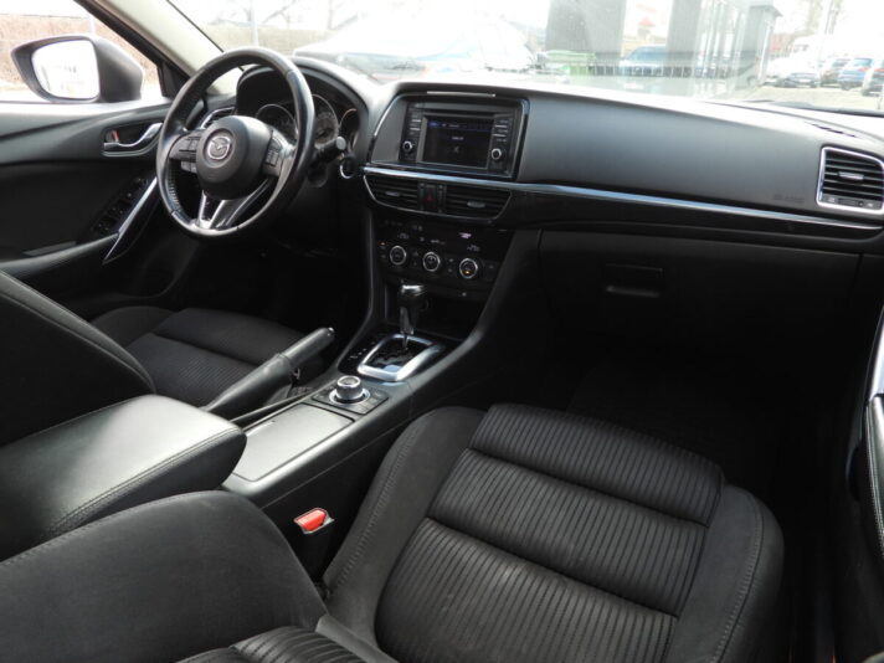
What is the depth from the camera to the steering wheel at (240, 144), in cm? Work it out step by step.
Edges: (236, 49), (235, 235)
Real size across the line of sight ≈ 35.2 cm
Size in the image = sqrt((236 - 235)^2 + (235 - 49)^2) = 186 px
Focal length ≈ 610 px
Distance from the camera = focal length * real size / size in the image = 610 * 35.2 / 186 = 115.4 cm
